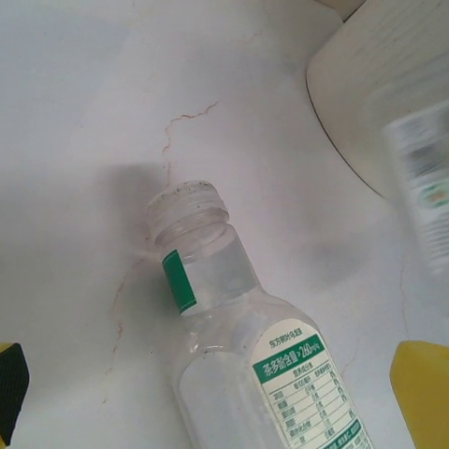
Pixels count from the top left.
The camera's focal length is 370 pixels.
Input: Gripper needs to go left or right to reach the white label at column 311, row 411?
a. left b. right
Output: b
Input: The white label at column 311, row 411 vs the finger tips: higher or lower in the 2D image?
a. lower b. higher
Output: a
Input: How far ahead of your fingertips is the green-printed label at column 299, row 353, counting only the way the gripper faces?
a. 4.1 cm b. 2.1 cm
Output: a
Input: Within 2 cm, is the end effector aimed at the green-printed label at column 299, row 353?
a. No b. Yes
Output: a
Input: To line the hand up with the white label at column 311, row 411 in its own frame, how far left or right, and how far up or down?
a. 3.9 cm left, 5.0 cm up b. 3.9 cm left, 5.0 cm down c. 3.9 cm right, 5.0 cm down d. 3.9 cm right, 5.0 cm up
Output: c
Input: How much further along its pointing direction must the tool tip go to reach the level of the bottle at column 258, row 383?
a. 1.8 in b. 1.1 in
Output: b
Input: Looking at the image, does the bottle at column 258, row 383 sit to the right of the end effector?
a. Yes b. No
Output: a
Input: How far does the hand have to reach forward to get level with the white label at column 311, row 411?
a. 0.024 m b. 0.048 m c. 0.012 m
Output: a
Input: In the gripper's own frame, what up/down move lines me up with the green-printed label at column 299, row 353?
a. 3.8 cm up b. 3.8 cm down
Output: b
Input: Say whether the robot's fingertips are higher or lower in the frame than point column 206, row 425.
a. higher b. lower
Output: a
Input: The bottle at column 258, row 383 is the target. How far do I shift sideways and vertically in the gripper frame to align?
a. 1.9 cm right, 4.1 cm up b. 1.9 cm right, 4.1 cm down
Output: b
